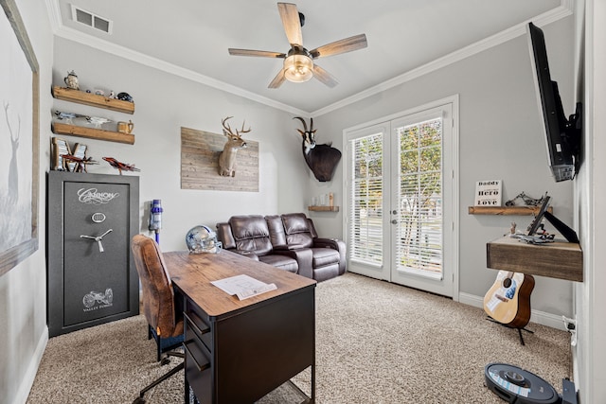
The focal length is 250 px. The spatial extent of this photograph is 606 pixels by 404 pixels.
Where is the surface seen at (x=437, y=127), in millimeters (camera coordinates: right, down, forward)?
(1805, -1001, 3330)

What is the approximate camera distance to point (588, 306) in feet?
3.22

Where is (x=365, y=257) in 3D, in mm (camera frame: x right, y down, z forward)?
(1044, 940, 4191)

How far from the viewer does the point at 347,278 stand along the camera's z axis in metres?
4.08

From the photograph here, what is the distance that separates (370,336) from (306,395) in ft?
3.23

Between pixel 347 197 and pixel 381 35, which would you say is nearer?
pixel 381 35

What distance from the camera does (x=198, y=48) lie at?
9.96 feet

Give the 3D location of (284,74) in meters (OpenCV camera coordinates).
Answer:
(-0.19, -1.33, 2.59)

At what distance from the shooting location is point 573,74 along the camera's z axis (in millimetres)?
2338

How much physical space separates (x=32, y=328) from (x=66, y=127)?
193 cm

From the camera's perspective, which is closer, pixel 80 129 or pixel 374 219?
pixel 80 129

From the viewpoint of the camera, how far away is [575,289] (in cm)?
210

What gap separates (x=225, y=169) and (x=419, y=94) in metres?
3.03

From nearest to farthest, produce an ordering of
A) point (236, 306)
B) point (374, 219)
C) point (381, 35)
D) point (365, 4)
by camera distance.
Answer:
point (236, 306) → point (365, 4) → point (381, 35) → point (374, 219)

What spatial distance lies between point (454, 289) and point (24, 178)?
4144 mm

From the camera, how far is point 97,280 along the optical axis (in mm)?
2500

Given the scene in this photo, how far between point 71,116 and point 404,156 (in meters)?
4.09

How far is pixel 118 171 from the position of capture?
117 inches

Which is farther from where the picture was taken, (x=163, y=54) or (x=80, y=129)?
(x=163, y=54)

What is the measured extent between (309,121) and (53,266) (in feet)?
14.5

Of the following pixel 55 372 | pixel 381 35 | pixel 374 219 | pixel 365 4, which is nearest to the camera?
pixel 55 372

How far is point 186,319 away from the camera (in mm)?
1424

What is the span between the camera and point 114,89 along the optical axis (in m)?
3.00
